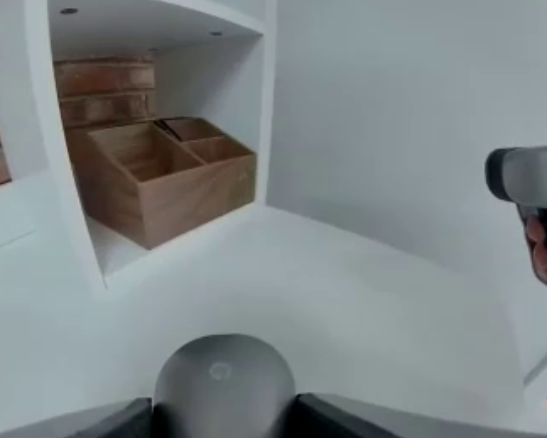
### What's the distance from my viewpoint to the spot at (389, 197)?
approx. 24.5 inches

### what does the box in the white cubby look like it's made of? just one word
wood

### So which is further, the point near (225, 427) or the spot at (179, 178)?
the spot at (179, 178)

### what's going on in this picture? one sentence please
a brown wooden box with compartments sits in a white cubby with a brick-patterned back, with white surfaces around it, a grey rounded part at the bottom and a hand holding a grey device at the right edge.

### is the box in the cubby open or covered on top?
open on top

